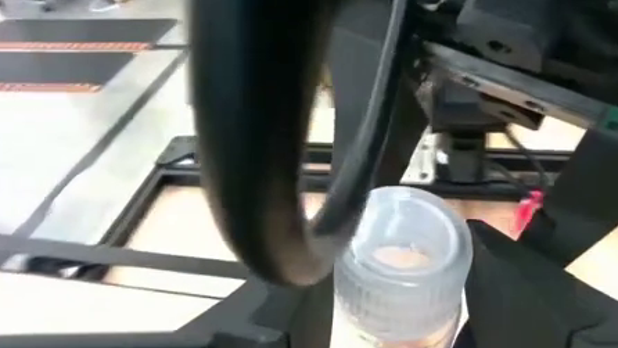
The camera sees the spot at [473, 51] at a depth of 12.4 centimeters.
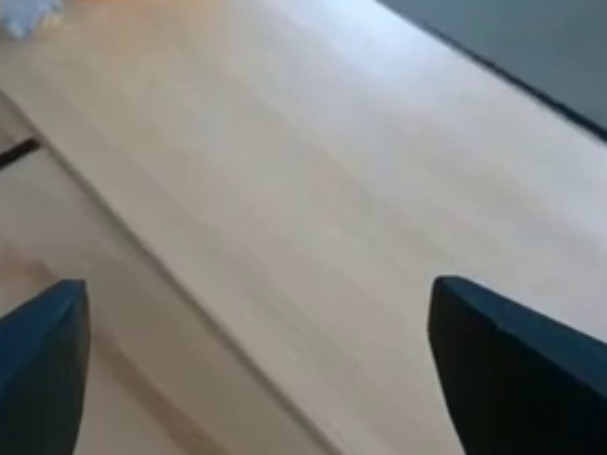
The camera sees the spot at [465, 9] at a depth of 201.9 centimeters.
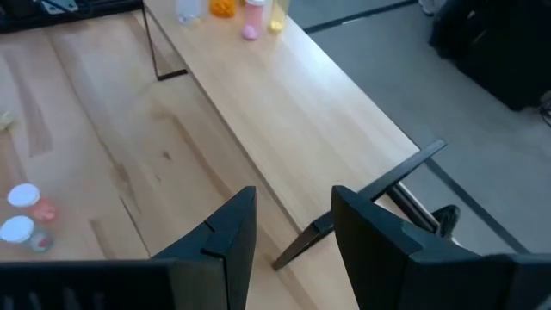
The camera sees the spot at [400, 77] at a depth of 206.6 centimeters.
